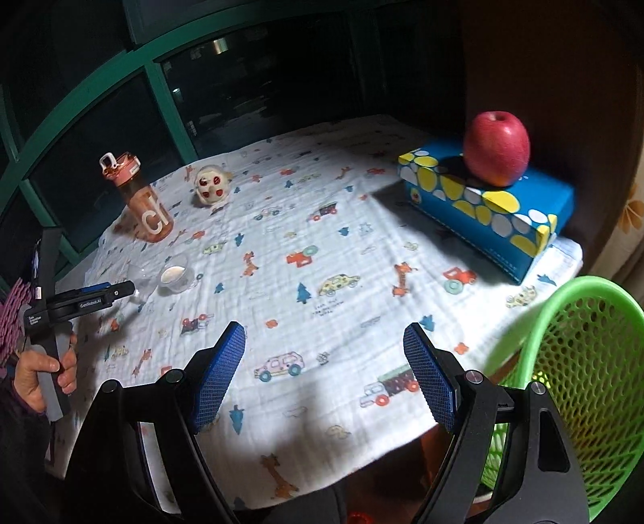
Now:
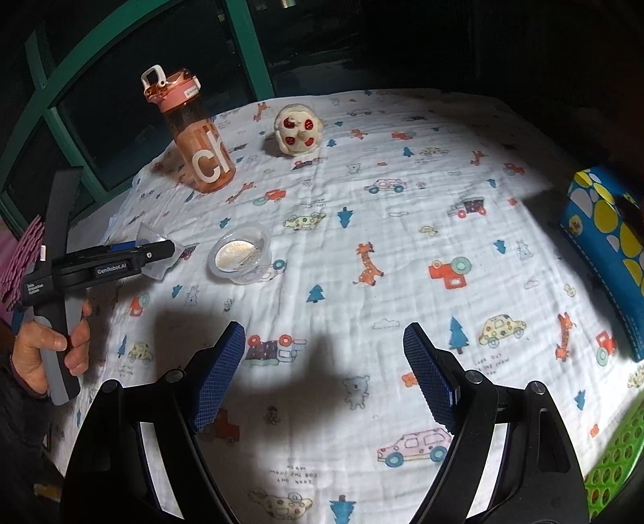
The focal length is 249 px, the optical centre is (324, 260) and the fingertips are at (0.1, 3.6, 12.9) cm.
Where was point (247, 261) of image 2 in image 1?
[180, 277]
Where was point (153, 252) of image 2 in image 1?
[119, 290]
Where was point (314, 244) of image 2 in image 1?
[220, 260]
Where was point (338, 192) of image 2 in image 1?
[236, 224]
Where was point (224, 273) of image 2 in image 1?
[166, 284]
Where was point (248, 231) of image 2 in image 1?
[179, 259]
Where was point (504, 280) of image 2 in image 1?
[344, 252]
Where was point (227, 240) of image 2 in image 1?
[167, 267]
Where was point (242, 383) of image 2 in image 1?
[179, 347]
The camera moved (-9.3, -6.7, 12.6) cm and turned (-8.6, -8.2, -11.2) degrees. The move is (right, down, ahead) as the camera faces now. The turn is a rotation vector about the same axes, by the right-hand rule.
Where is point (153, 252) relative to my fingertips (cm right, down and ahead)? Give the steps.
In image 1: (119, 290)
Lens distortion: too large to triangulate
Depth ≈ 20.0 cm
Right of the camera ≈ -16.5 cm
Down from the camera ≈ -0.7 cm
From the fingertips = (right, down, depth) - fingertips = (-16.5, -0.7, 20.0) - (0.1, 3.6, 12.9) = (-16.6, -4.3, 7.1) cm
Between the fingers? no
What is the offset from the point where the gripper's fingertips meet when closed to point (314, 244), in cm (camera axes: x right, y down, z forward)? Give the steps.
In image 1: (220, 260)
Lens distortion: too large to triangulate
Depth ≈ 26.2 cm
Right of the camera = (x - centre x) · depth / focal length = (314 - 324) · 26.2 / 249 = -1.1 cm
Down from the camera = (y - centre y) · depth / focal length = (244 - 260) · 26.2 / 249 = -1.7 cm
From the fingertips = (right, down, depth) - fingertips = (-1.1, -1.7, 26.2) - (0.1, 3.6, 12.9) = (-1.2, -5.3, 13.3) cm
Between the fingers? no
